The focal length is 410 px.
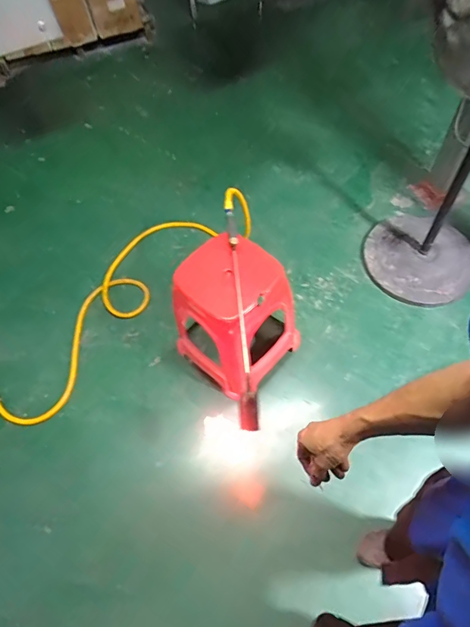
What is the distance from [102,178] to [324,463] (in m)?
1.85

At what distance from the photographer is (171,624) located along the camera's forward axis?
1.19 meters

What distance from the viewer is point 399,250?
5.528 ft

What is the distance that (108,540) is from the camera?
4.307ft

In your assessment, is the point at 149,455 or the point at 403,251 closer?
the point at 149,455

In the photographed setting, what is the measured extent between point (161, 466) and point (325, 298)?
881 millimetres

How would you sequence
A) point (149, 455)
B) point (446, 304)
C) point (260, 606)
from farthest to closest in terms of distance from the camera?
point (446, 304) > point (149, 455) > point (260, 606)

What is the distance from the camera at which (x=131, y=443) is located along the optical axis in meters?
1.46

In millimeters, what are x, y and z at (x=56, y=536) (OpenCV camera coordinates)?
(-564, 708, 1307)

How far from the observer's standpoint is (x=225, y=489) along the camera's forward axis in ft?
4.59

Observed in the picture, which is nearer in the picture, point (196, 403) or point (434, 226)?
point (196, 403)

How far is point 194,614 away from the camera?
120.5cm

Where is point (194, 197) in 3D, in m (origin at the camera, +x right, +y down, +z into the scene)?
(-0.187, -0.541, 1.921)

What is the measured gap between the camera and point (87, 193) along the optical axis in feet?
6.51

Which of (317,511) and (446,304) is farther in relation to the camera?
(446,304)

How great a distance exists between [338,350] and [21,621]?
4.231 feet

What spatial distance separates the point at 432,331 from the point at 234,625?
46.42 inches

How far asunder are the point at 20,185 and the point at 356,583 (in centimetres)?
220.2

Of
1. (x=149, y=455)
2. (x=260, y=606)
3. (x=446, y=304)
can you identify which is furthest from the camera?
(x=446, y=304)

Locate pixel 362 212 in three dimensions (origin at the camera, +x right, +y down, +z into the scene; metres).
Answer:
(0.575, -0.459, 1.867)

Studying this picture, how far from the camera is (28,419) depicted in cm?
147.2

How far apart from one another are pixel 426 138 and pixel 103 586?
8.311 ft

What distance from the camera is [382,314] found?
160.2 cm
